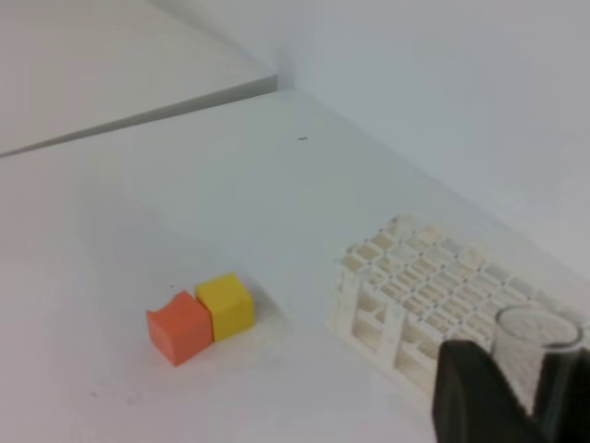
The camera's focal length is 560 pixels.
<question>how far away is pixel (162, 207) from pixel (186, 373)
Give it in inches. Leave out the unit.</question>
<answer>8</answer>
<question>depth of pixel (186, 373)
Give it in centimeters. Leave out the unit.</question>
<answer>42</answer>
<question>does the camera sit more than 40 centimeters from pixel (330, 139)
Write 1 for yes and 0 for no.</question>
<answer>1</answer>
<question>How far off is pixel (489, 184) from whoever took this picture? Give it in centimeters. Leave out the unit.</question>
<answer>58</answer>
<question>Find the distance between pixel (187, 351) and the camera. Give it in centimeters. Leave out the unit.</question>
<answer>42</answer>
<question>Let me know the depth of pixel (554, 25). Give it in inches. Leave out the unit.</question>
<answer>18</answer>
